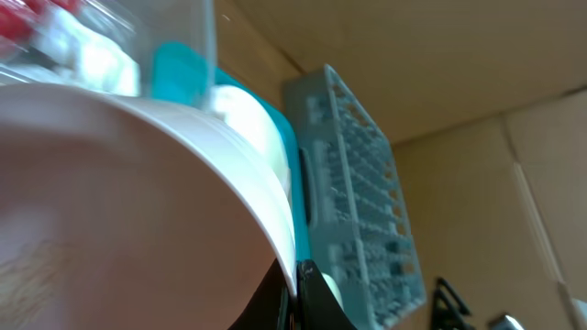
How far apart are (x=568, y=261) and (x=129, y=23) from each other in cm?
125.1

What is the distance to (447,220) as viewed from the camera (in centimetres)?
110.3

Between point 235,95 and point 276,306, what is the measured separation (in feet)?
1.280

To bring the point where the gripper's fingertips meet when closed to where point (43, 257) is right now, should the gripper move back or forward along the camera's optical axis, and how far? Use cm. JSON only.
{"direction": "forward", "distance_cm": 2.4}

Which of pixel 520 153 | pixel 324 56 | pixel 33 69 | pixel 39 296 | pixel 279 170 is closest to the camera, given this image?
pixel 39 296

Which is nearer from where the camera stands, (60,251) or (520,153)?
(60,251)

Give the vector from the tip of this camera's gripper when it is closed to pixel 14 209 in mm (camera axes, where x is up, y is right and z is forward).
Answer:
(17, -104, 15)

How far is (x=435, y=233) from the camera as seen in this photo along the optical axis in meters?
1.113

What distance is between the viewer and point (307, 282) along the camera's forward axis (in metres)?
0.074

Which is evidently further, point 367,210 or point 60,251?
point 367,210

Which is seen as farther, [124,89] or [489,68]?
[489,68]

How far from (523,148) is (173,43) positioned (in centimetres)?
116.2

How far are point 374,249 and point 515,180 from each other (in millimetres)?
654

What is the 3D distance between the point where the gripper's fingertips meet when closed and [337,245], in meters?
0.408

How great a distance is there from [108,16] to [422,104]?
34.84 inches

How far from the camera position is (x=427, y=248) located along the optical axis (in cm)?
111.4

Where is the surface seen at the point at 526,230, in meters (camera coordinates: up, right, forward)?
(-0.213, 0.766, 0.973)

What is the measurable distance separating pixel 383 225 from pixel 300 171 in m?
0.352

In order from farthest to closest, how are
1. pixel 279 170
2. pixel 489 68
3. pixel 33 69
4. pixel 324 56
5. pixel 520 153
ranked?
1. pixel 520 153
2. pixel 489 68
3. pixel 324 56
4. pixel 279 170
5. pixel 33 69

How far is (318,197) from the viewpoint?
0.523 meters

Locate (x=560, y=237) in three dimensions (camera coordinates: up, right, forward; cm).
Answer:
(-22.5, 83.5, 92.3)

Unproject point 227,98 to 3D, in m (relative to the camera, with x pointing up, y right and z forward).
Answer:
(0.092, -0.090, 0.406)

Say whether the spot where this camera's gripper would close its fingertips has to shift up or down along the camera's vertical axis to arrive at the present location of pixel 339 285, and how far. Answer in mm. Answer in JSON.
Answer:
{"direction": "down", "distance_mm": 154}

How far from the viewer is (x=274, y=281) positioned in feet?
0.244

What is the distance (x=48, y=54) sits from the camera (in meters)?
0.220

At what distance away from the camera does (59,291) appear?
122 millimetres

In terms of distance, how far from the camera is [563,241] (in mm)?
917
